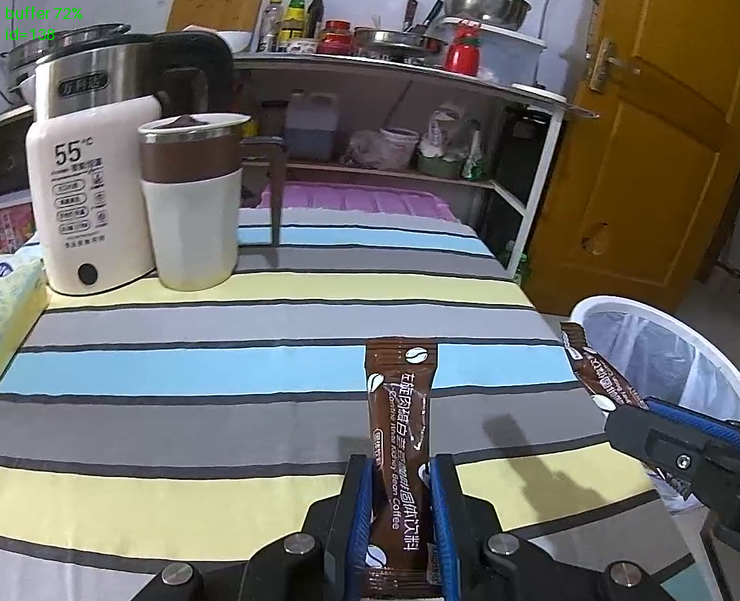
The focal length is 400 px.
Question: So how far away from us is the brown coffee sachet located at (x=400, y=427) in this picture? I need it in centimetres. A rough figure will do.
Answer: 12cm.

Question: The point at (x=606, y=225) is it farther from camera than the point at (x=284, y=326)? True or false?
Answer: True.

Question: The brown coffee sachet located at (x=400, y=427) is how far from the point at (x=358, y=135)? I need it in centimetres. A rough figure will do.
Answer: It's about 120cm.

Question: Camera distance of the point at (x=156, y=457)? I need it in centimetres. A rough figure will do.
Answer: About 18cm from the camera.

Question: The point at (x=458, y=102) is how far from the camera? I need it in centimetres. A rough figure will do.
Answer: Approximately 104cm.

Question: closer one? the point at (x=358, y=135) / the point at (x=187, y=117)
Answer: The point at (x=187, y=117).

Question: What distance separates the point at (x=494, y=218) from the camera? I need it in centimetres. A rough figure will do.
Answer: 132cm.

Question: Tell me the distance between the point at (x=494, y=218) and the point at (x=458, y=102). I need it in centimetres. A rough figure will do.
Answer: I'd say 44cm.

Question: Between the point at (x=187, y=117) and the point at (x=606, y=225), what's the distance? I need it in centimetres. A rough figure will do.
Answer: Just about 130cm.

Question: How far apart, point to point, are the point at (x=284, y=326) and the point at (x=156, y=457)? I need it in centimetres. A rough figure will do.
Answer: I get 13cm.

